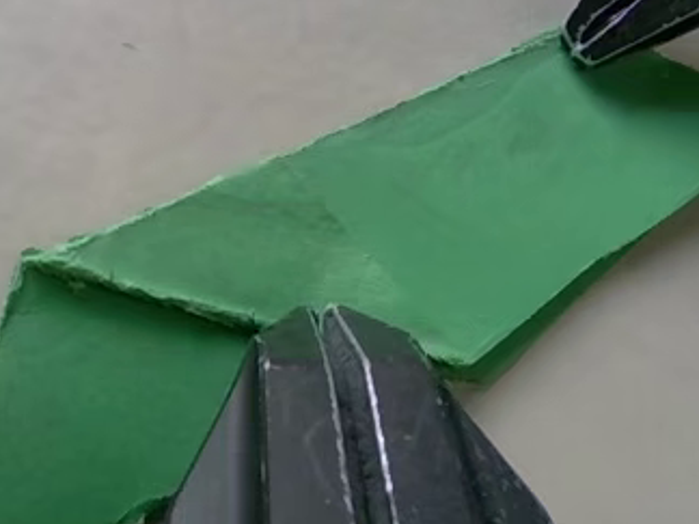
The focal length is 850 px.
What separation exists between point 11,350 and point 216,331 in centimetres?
2.4

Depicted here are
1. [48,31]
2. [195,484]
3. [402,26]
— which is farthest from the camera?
[402,26]

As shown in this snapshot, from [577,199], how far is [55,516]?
87mm

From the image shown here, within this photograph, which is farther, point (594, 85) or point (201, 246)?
point (594, 85)

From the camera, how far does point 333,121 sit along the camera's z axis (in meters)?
0.13

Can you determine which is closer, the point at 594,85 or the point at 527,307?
the point at 527,307

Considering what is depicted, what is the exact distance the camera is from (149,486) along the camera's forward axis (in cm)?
8.7

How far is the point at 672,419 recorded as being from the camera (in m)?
0.12

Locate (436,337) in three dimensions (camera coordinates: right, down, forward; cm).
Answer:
(1.1, 1.0, 11.0)

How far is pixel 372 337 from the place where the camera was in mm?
89

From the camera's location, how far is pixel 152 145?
115mm

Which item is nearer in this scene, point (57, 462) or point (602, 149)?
point (57, 462)

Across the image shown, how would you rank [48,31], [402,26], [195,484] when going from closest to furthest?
[195,484], [48,31], [402,26]

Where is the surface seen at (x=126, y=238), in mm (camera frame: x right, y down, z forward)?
(-28, -3, 104)

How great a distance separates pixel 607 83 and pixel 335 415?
0.10 meters

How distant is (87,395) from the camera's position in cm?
9.1

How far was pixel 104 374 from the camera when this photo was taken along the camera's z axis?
0.303 ft

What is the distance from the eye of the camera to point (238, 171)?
11.7 cm

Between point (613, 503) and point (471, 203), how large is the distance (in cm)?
4.4

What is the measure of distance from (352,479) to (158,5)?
0.09 meters

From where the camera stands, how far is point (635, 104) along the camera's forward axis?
0.15 m

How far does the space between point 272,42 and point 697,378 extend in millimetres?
79

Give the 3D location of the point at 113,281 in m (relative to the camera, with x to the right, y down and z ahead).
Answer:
(-0.028, 0.002, 0.098)
